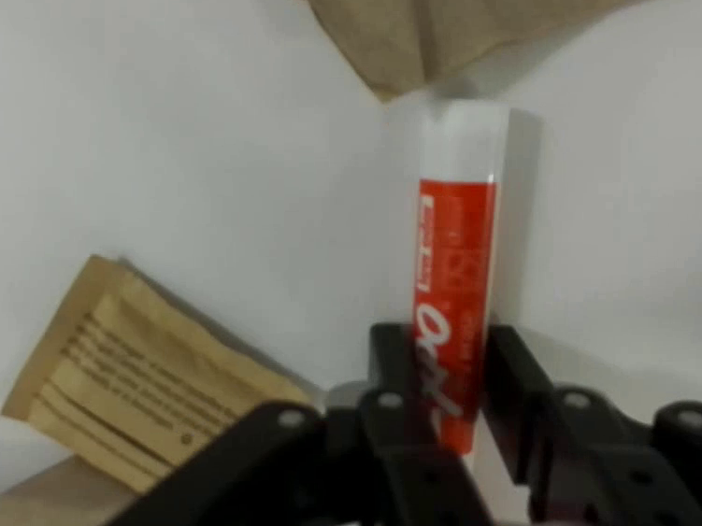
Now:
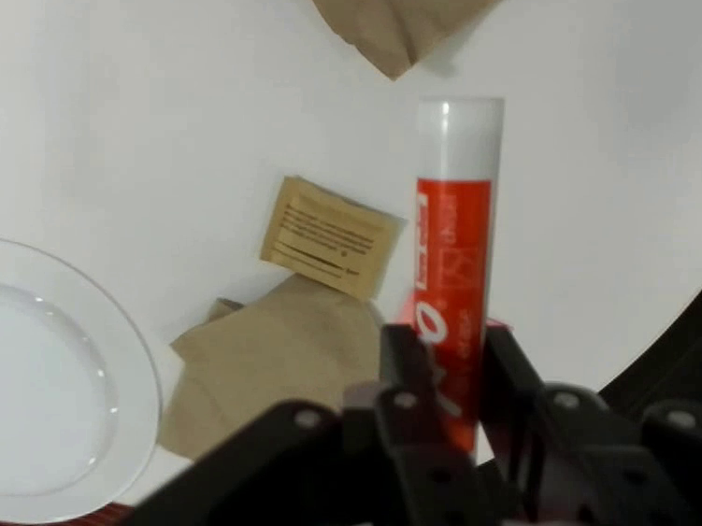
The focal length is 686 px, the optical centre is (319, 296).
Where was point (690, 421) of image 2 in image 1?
on the gripper
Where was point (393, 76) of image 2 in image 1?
[387, 93]
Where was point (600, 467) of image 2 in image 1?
on the gripper
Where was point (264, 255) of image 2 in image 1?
[13, 406]
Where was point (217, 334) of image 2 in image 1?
out of view
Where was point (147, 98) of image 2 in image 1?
out of view
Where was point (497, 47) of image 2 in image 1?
[592, 99]
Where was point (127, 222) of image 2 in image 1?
out of view
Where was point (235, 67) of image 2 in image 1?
out of view
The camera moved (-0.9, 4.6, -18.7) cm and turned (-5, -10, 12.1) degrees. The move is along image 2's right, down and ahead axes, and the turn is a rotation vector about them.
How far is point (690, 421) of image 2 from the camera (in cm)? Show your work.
Match in image 1: it moves with the camera, so can't triangulate
Estimated depth ~ 11.8 cm
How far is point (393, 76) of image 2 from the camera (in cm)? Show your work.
Match in image 1: (387, 93)
Lens distortion: small
With the camera's turn undone = (387, 93) rotated by (5, 10, -12.1) degrees = (461, -4)
Disparity in y = -4 - 76 = -80 px
Pixels from centre = -4 - 296 = -300 px
Depth = (focal length * move down - pixels from centre * move ahead) / disparity = (686 * 4.6 - (-300) * (-18.7)) / (-80) = (3155.6 - 5610) / (-80) = -2454.4 / (-80) = 30.7 cm
